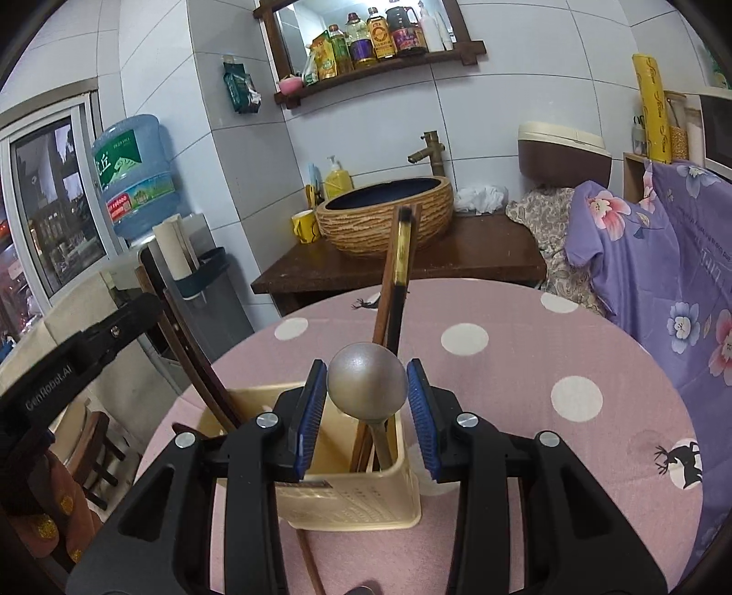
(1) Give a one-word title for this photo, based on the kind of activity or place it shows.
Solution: Dining
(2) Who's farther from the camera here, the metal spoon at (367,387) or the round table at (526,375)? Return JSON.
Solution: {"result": "round table"}
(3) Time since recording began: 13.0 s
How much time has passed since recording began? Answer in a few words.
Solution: 13.0 seconds
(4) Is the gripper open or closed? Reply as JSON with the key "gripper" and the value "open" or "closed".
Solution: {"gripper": "closed"}
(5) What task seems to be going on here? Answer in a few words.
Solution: moving a spoon at a utensil holder
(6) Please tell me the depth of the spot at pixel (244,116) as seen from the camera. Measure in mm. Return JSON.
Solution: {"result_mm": 725}
